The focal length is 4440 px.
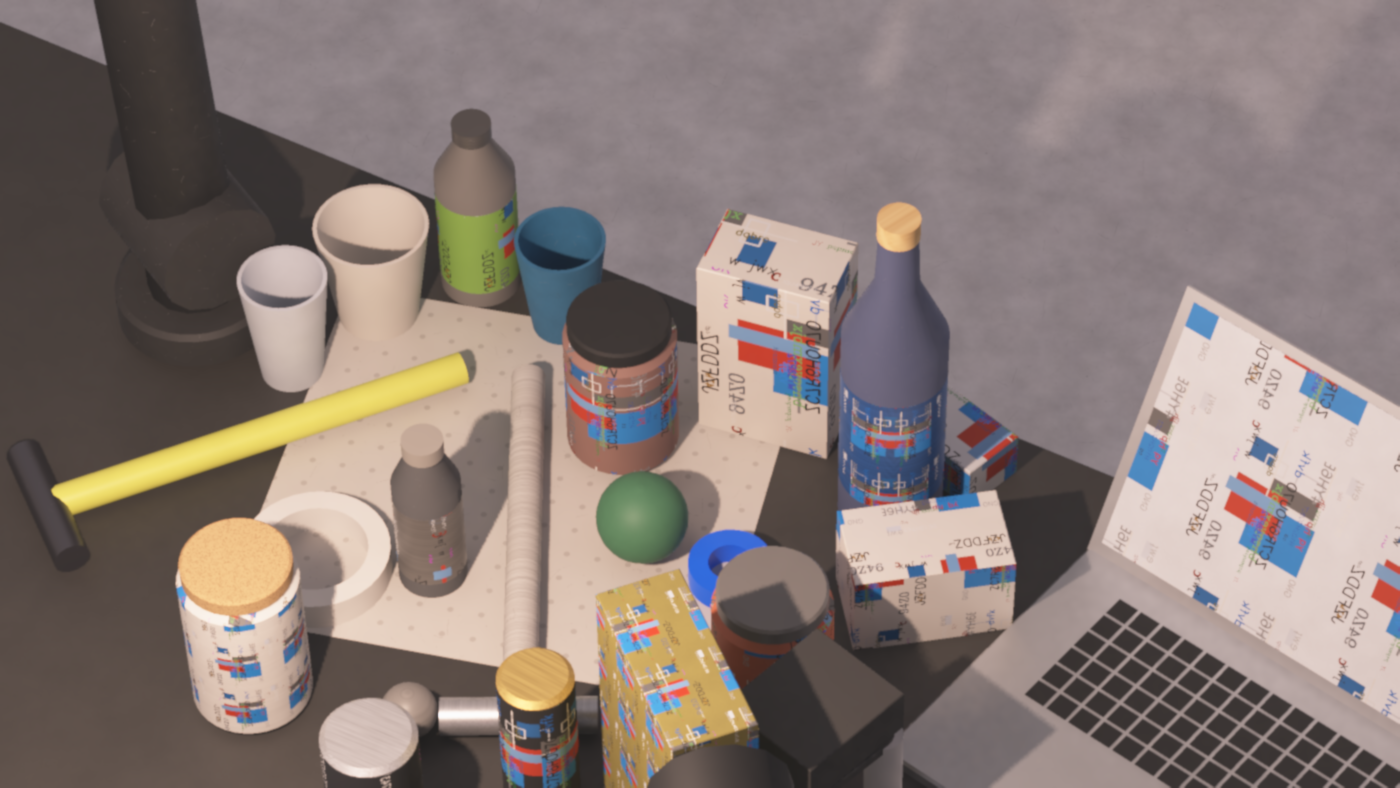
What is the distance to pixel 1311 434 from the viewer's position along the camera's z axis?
120.57 inches

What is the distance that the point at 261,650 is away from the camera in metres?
3.031

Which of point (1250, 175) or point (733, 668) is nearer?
point (733, 668)

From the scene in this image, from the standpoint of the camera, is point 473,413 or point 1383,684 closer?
point 1383,684

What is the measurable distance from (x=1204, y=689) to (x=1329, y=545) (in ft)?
0.442

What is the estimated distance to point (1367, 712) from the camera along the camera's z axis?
308.4cm

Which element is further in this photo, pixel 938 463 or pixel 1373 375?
pixel 1373 375

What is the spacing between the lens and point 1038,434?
14.623ft

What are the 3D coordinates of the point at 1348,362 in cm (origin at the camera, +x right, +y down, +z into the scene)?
(66.0, -3.2, 451.7)

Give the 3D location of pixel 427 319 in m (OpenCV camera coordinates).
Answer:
(-0.206, -0.056, 3.362)

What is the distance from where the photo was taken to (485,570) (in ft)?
10.491

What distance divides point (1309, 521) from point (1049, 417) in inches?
55.00

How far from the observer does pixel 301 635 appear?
120.55 inches

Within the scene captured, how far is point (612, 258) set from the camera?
15.175 feet

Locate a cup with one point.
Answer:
(286, 314)

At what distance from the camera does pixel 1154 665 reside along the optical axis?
10.231 feet

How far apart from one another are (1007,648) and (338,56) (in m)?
1.888

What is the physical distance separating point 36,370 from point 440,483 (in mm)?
399
